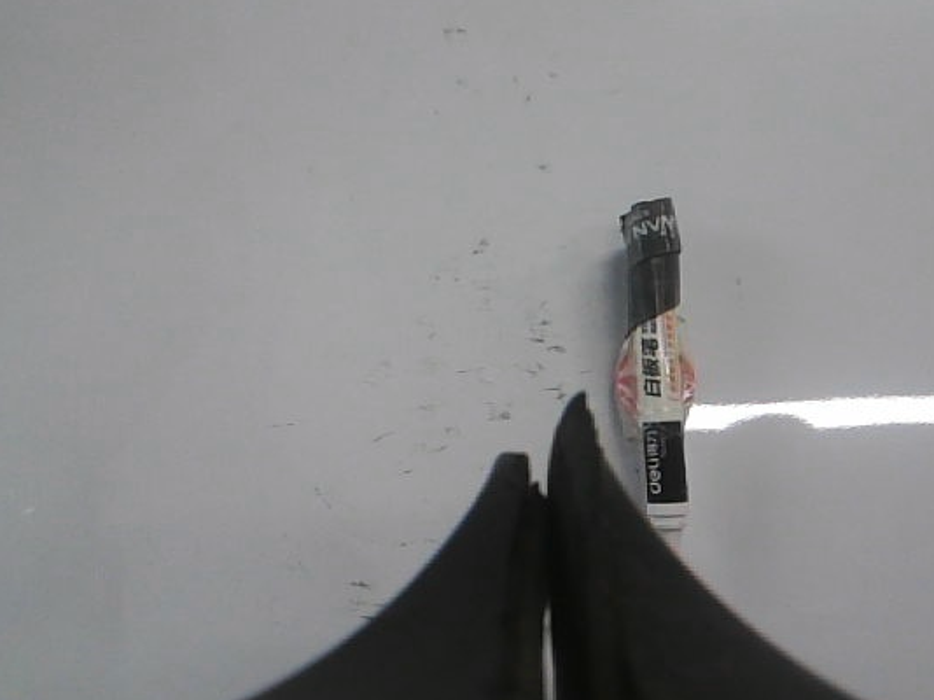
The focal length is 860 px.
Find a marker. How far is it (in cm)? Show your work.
Pixel: (655, 380)
Opposite edges: (616, 371), (693, 371)
Size in the image = 693 - 616 = 77 px
True size: about 2.8 cm
Distance from the camera = focal length * true size / size in the image = 860 * 2.8 / 77 = 31.3 cm
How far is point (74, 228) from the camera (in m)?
0.347
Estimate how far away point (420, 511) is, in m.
0.323
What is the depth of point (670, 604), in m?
0.081
